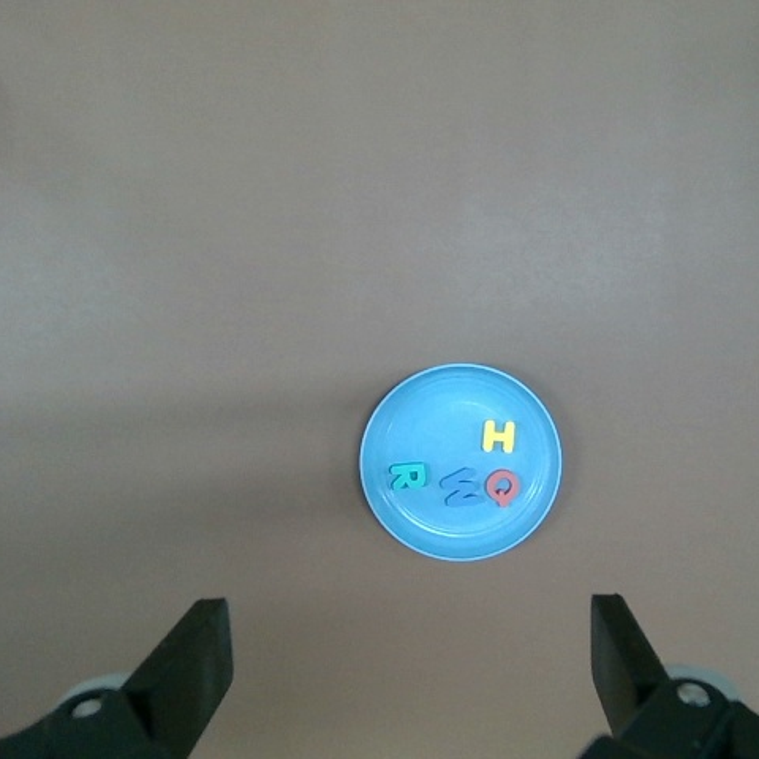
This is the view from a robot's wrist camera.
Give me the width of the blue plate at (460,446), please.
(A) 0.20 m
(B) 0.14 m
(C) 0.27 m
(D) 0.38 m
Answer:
A
